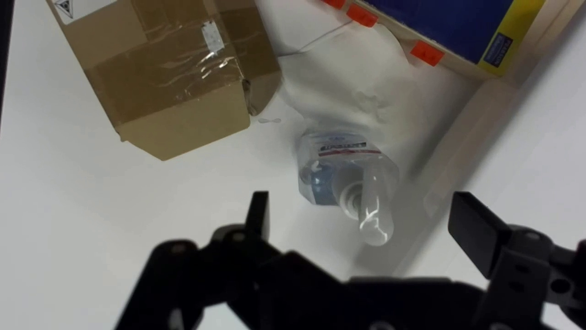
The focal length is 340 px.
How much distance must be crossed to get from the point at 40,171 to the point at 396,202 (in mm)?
365

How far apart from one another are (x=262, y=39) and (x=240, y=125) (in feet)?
0.238

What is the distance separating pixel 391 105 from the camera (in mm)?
333

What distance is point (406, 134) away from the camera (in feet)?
1.123

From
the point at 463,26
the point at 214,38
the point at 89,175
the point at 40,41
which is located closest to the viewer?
the point at 214,38

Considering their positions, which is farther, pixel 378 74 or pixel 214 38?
pixel 378 74

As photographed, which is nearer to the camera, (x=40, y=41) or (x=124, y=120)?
(x=124, y=120)

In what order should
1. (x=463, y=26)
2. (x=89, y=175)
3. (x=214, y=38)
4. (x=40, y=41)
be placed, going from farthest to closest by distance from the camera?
(x=89, y=175) → (x=40, y=41) → (x=463, y=26) → (x=214, y=38)

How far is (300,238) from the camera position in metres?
0.368

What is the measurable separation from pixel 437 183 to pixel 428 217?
0.042 meters

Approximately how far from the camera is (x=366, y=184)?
0.715 feet

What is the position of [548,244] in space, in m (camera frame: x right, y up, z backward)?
(0.084, -0.026, -0.113)

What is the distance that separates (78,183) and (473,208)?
13.97 inches

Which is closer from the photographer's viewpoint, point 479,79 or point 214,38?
point 214,38

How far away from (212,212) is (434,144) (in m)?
0.242

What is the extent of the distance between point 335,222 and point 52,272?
0.311 m

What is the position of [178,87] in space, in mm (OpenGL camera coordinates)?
(-92, 62, -265)

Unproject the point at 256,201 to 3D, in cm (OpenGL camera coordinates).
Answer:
(-1.7, -1.5, -14.5)

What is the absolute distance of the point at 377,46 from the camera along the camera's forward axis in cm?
31.8

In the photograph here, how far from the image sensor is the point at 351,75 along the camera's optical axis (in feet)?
1.062

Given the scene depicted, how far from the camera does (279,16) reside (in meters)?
0.307

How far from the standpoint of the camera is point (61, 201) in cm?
34.4

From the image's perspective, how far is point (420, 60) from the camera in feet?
1.060
